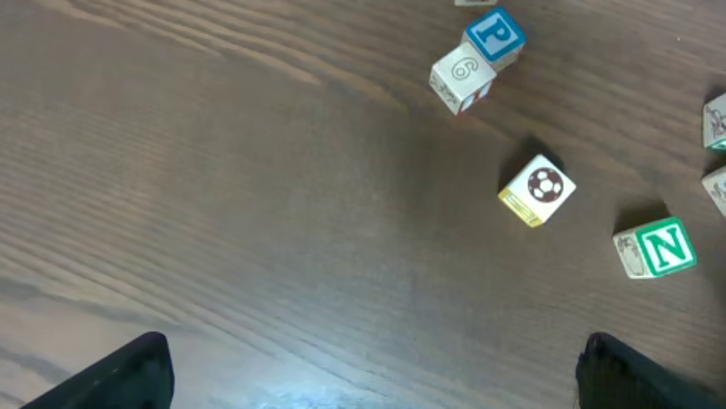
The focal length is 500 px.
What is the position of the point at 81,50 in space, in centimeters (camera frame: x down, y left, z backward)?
(-11.4, 20.8, -36.6)

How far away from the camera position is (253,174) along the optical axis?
343mm

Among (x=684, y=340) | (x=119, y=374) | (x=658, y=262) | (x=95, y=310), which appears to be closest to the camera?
(x=119, y=374)

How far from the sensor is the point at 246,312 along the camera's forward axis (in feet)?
1.076

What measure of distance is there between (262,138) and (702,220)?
0.296 meters

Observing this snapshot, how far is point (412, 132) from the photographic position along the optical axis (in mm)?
342

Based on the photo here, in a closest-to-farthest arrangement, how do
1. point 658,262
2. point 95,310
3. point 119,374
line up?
1. point 119,374
2. point 658,262
3. point 95,310

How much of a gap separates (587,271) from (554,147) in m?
0.084

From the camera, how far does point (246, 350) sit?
32.4 centimetres

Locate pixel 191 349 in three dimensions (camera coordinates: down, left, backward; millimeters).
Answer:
(92, 110, -326)

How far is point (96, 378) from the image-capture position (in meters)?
0.077

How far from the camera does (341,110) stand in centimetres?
34.7

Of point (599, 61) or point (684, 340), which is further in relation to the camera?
point (599, 61)

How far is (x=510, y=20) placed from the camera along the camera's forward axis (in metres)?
0.320

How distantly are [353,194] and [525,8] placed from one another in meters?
0.182

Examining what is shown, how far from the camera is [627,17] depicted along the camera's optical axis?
1.142ft

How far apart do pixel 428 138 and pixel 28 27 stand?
31.0cm

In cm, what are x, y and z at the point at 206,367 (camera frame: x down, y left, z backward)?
(10.3, 9.9, -32.4)

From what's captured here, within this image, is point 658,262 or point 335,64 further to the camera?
point 335,64

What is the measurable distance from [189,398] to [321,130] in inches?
7.57

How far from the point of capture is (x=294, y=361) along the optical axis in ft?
1.054

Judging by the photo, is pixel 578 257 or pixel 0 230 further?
pixel 0 230

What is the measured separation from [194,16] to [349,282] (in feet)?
0.738
